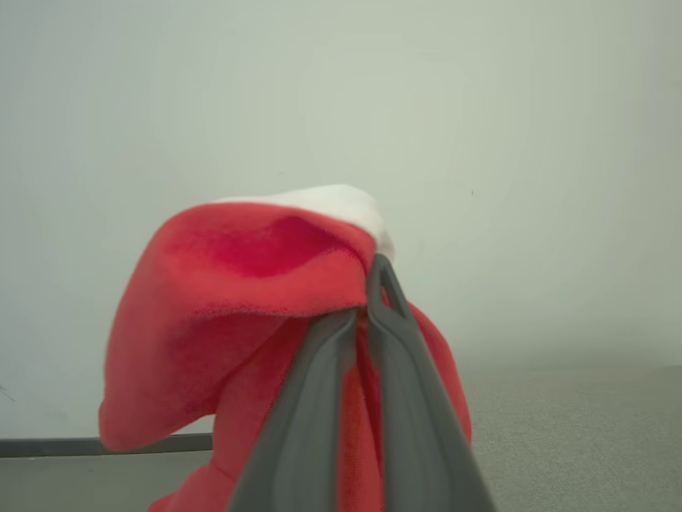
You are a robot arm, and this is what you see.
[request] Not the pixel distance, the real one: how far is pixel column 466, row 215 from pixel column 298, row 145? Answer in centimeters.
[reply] The straight-line distance between pixel column 466, row 215 and pixel column 298, row 145 is 31.6 cm.
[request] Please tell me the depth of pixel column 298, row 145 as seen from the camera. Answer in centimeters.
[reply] Seen from the camera, pixel column 298, row 145 lies at a depth of 54.9 cm.
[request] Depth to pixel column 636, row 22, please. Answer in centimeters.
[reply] Pixel column 636, row 22 lies at roughly 50.2 cm from the camera.
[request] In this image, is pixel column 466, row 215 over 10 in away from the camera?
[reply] yes
